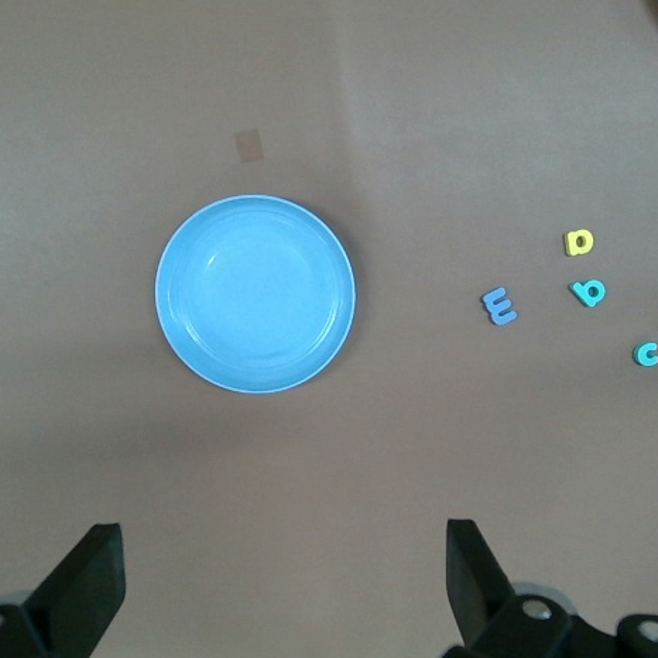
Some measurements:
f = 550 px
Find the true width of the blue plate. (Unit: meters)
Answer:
Best guess: 0.200 meters.
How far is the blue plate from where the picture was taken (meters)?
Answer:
Somewhere near 0.561 meters.
